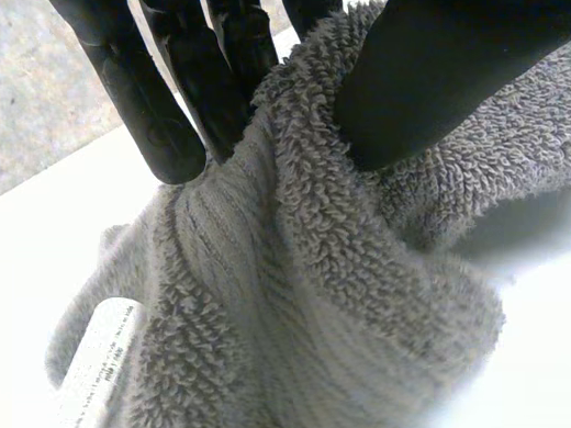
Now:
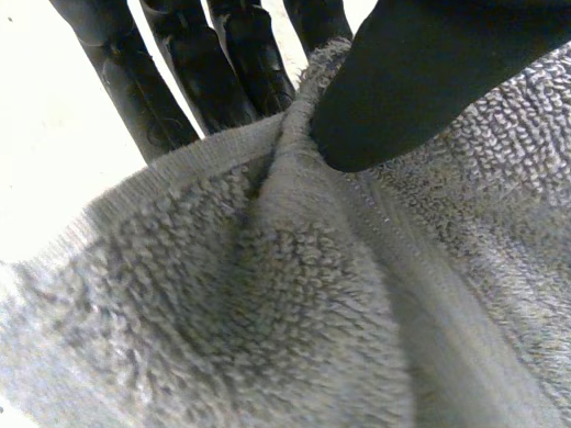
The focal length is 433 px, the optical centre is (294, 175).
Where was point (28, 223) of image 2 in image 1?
out of view
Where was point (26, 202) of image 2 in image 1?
out of view
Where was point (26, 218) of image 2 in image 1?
out of view
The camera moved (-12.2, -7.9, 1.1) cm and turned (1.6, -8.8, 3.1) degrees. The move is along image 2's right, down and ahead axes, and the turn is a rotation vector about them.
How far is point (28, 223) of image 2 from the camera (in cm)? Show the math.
Match in image 1: out of view, so can't triangulate
Depth ≈ 54.2 cm
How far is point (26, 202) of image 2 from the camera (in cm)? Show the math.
Match in image 1: out of view, so can't triangulate
Depth ≈ 53.8 cm
